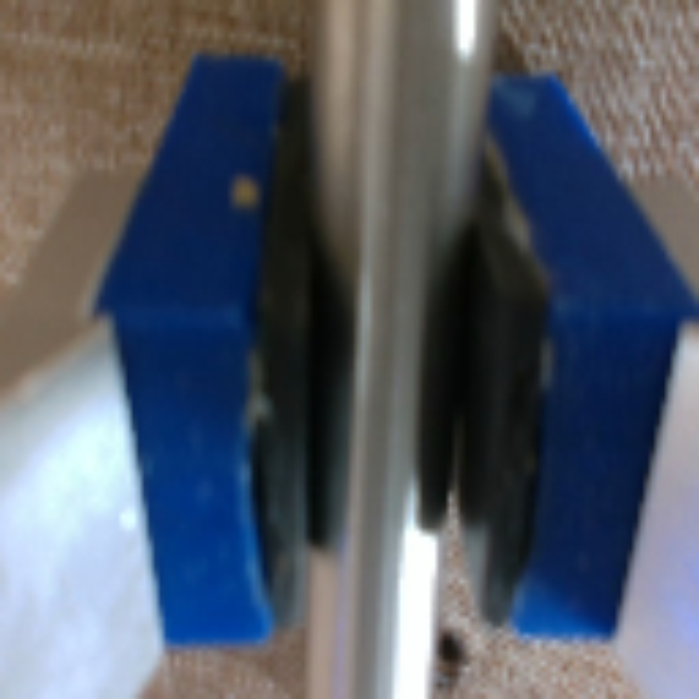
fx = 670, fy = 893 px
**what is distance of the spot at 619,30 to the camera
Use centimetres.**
approx. 13.7 centimetres

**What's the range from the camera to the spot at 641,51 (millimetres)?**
approx. 137 millimetres

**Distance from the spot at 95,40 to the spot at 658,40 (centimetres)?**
approx. 11.6 centimetres

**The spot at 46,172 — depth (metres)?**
approx. 0.154 metres

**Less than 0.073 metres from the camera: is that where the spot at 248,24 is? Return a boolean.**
false

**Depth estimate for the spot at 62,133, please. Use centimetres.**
approx. 15.1 centimetres

